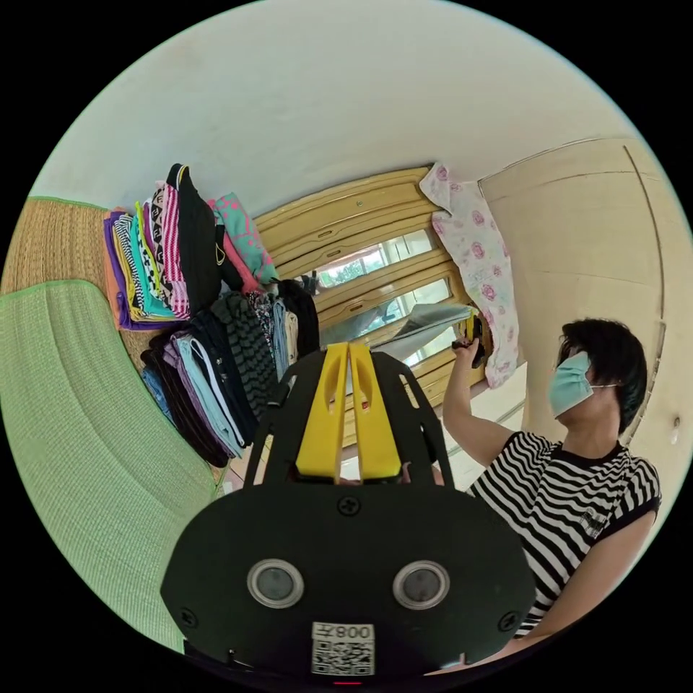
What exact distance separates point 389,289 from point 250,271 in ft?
3.147

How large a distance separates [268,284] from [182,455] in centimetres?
83.7

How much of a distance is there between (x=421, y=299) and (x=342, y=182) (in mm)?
1038

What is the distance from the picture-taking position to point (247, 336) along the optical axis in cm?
57.4

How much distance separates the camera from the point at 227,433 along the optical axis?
0.611m

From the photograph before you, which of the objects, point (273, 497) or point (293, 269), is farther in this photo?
point (293, 269)

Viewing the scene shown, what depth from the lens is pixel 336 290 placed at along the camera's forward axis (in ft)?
4.604

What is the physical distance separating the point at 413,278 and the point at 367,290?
0.372m

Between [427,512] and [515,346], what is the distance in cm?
213.0

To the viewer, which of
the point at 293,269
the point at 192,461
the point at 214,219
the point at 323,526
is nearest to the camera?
the point at 323,526

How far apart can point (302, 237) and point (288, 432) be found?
1.362 meters

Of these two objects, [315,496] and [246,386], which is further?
[246,386]

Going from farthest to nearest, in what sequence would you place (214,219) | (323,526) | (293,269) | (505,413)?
1. (505,413)
2. (293,269)
3. (214,219)
4. (323,526)

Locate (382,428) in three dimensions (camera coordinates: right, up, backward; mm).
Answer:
(13, -29, -74)

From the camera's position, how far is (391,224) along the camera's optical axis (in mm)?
1260

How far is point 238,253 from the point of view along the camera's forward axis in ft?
2.687

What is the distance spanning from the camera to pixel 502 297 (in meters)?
1.412

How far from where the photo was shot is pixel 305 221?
3.667 feet

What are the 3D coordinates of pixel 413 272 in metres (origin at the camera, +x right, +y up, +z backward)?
(0.481, 0.609, -1.427)

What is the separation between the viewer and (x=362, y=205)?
3.818 feet

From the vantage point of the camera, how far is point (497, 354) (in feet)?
4.752

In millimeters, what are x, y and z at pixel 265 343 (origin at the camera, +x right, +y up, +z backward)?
(-268, 32, -612)

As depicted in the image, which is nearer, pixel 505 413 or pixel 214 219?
pixel 214 219
